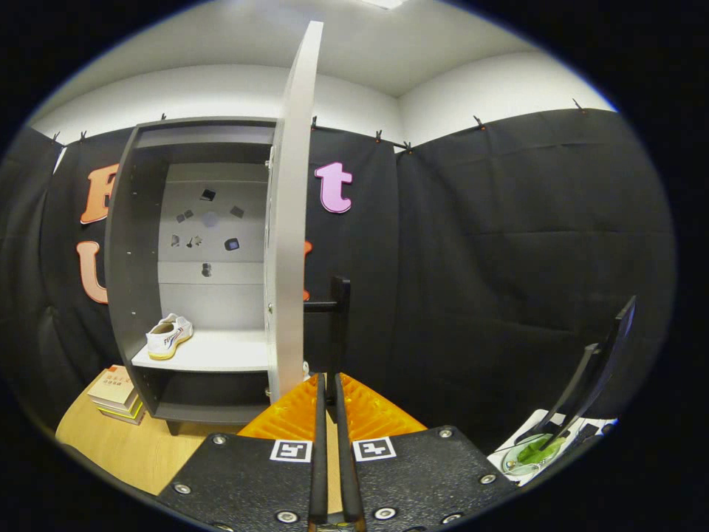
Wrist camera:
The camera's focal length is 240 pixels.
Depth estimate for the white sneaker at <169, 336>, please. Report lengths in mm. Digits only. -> 386
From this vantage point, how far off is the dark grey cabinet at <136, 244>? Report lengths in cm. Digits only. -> 38.9
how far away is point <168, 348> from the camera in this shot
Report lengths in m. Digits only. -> 0.369
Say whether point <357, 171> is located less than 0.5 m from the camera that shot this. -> no
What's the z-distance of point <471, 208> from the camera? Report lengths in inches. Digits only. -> 33.3
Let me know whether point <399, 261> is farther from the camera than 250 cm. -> no
